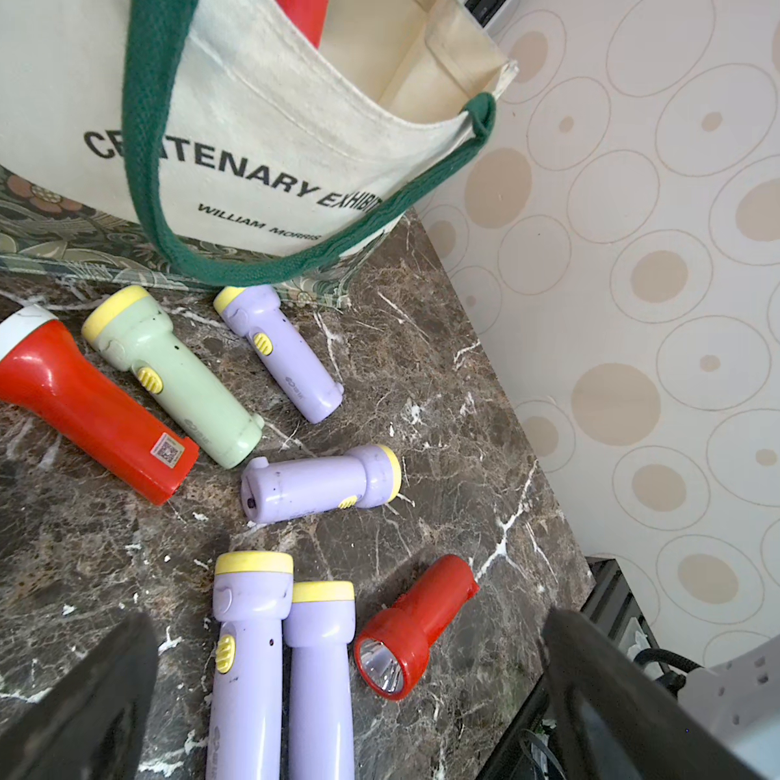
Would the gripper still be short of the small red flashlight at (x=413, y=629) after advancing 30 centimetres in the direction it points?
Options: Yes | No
No
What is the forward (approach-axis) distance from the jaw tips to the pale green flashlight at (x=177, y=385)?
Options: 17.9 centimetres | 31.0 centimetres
17.9 centimetres
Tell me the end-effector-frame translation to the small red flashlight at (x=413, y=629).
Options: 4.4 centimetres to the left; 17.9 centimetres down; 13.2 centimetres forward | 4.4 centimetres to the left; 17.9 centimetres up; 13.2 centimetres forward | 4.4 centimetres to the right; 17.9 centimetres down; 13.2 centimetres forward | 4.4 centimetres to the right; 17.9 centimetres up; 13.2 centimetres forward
4.4 centimetres to the right; 17.9 centimetres down; 13.2 centimetres forward
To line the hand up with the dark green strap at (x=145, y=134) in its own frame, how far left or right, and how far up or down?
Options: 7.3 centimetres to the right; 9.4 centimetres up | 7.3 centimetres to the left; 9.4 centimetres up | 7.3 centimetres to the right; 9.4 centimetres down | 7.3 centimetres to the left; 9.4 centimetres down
7.3 centimetres to the left; 9.4 centimetres up
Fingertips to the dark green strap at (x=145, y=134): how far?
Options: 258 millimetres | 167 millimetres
167 millimetres
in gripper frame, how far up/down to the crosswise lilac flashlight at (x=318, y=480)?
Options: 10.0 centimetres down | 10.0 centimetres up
10.0 centimetres down
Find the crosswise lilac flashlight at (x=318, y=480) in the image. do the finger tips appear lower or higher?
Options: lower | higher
lower
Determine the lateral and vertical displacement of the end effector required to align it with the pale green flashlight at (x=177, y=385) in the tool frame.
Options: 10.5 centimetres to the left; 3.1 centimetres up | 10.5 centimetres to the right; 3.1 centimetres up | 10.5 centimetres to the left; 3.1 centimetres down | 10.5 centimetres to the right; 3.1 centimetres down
10.5 centimetres to the left; 3.1 centimetres down
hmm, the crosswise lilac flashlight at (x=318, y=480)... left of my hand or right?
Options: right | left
left
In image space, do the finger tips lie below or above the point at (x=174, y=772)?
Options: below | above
above
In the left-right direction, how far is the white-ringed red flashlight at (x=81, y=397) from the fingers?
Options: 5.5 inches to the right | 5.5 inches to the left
5.5 inches to the left
